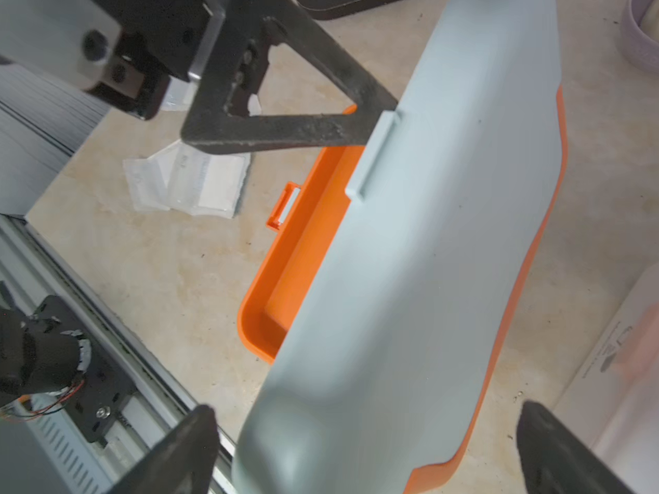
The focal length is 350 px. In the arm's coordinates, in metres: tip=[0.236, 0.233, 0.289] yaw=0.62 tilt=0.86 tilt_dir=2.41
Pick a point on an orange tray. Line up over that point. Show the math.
Orange tray: pixel (304, 224)
Going straight down, the gripper lands at: (377, 405)
Offset right in the image ≈ -0.103 m
Offset up in the image ≈ 0.113 m
Image right, in the arm's axes = (cos(yaw), sin(yaw)) = (cos(0.62), sin(0.62)) = (0.814, 0.581)
Image up, in the arm's axes = (-sin(yaw), cos(yaw)) = (-0.581, 0.814)
Move = offset right × image right + offset up × image up = -0.103 × (0.814, 0.581) + 0.113 × (-0.581, 0.814) = (-0.149, 0.032) m
Goal = tip + move = (0.236, 0.233) + (-0.149, 0.032) = (0.087, 0.265) m
Length of the move = √((-0.149)² + 0.032²) = 0.152 m
Lined up before the move (within 0.02 m)? 0.152 ≥ 0.02, so no
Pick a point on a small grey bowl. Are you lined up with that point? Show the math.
Small grey bowl: pixel (658, 59)
Going straight down, the gripper lands at: (377, 405)
Offset right in the image ≈ 0.232 m
Offset up in the image ≈ 0.266 m
Image right, in the arm's axes = (cos(yaw), sin(yaw)) = (cos(0.62), sin(0.62)) = (0.814, 0.581)
Image up, in the arm's axes = (-sin(yaw), cos(yaw)) = (-0.581, 0.814)
Move = offset right × image right + offset up × image up = 0.232 × (0.814, 0.581) + 0.266 × (-0.581, 0.814) = (0.034, 0.351) m
Goal = tip + move = (0.236, 0.233) + (0.034, 0.351) = (0.270, 0.584) m
Length of the move = √(0.034² + 0.351²) = 0.353 m
Lined up (within 0.02 m)? 0.353 ≥ 0.02, so no
